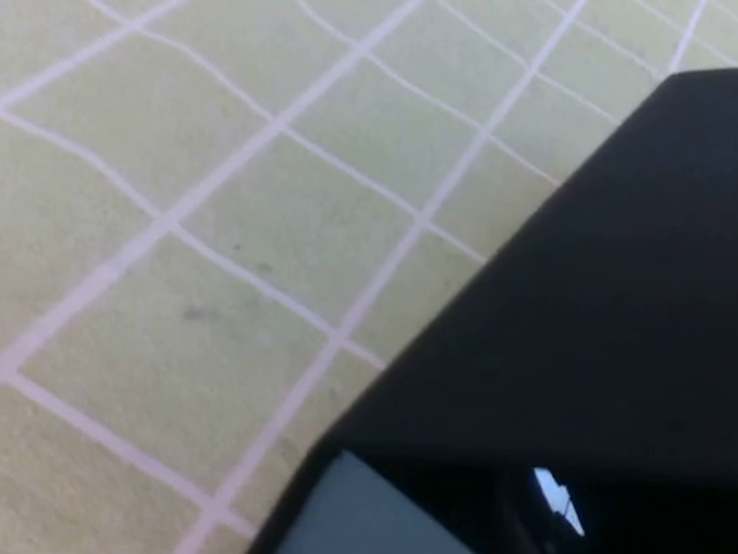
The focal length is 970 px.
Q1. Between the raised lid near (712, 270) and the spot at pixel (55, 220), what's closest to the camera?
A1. The raised lid near (712, 270).

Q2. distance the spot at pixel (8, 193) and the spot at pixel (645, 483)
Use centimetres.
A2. About 13.0 centimetres.

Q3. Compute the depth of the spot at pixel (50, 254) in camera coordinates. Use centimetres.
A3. About 17.6 centimetres.

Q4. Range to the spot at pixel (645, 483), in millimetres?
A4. About 99 millimetres.

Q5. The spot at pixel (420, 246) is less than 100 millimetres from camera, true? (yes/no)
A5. No.

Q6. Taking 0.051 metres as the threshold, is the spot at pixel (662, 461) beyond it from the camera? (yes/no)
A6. Yes.

